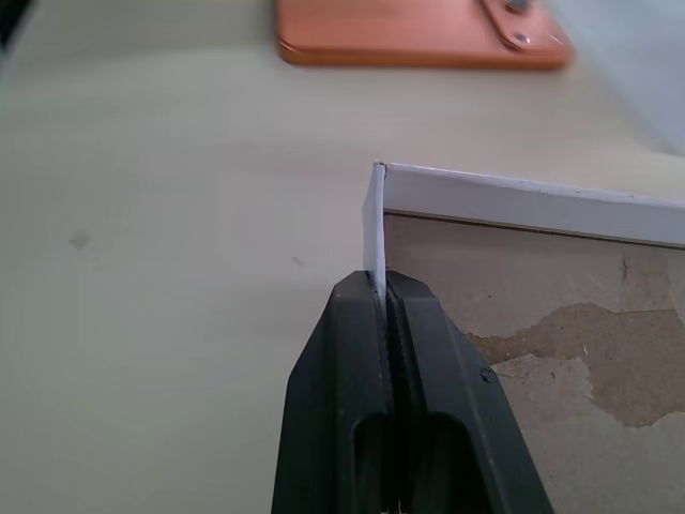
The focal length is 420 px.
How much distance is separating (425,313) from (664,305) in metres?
0.101

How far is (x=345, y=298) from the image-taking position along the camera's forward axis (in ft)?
0.253

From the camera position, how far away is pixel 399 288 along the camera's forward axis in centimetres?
8.0

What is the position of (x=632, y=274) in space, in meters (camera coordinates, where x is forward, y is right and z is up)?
(0.130, 0.092, -0.006)

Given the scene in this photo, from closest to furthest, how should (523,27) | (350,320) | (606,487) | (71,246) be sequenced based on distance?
(350,320) < (606,487) < (71,246) < (523,27)

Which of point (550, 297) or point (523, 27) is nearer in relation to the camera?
point (550, 297)

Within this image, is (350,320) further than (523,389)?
No

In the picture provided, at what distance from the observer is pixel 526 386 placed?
0.341ft

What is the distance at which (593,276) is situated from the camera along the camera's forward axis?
0.414 feet

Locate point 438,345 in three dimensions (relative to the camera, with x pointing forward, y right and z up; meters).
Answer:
(0.066, 0.016, -0.014)

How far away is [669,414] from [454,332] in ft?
0.276

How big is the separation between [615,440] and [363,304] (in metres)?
0.082

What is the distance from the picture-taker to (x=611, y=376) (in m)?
0.111

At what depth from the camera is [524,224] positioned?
0.126 m

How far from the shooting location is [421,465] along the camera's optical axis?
6.0cm

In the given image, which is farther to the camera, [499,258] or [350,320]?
[499,258]

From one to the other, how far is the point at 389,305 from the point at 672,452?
0.093 meters

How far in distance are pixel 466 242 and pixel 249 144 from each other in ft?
0.350

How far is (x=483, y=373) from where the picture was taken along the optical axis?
0.064 metres

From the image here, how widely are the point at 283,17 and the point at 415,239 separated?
0.171m

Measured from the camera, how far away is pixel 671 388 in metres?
0.113

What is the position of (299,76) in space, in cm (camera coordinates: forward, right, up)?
(21.5, -1.9, 9.2)

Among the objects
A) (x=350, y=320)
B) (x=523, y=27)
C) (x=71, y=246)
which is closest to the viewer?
(x=350, y=320)
